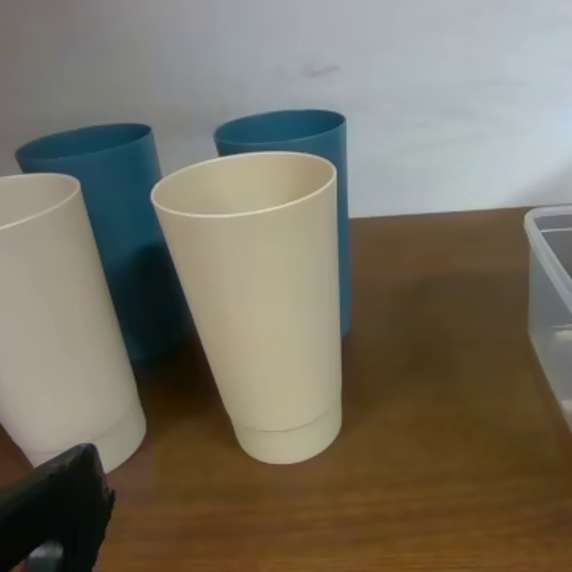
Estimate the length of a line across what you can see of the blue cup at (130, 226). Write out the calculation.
Physical size ≈ 16.9 cm
Edge pixels: (75, 130), (188, 327)
Size in pixels = √((188 − 75)² + (327 − 130)²) = 227 px
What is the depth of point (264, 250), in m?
0.224
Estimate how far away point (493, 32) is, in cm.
52.3
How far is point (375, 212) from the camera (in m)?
0.629
